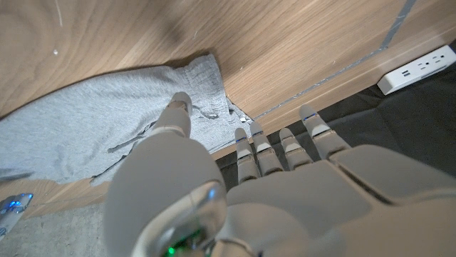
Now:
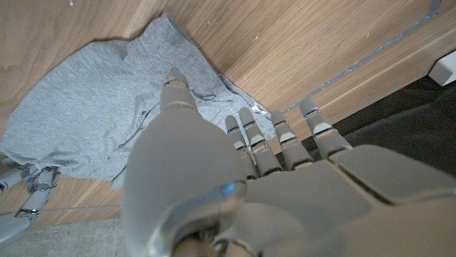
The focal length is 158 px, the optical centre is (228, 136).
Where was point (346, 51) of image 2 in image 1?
[316, 73]
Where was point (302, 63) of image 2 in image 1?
[279, 82]
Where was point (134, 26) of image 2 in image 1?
[123, 66]
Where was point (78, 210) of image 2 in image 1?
[52, 204]
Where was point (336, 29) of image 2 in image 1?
[309, 59]
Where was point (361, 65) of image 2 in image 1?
[327, 80]
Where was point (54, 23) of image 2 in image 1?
[35, 68]
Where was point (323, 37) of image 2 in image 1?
[298, 65]
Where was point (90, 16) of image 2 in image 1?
[76, 61]
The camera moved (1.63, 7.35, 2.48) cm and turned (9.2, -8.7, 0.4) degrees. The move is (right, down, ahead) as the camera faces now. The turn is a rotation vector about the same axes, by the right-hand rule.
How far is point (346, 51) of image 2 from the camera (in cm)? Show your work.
Same point in image 1: (316, 73)
Lens distortion: small, but non-square pixels can throw off triangulation
Depth by eye ≈ 29.7 cm
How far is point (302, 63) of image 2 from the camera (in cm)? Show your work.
Same point in image 1: (279, 82)
Lens distortion: small, but non-square pixels can throw off triangulation
Depth by eye ≈ 29.3 cm
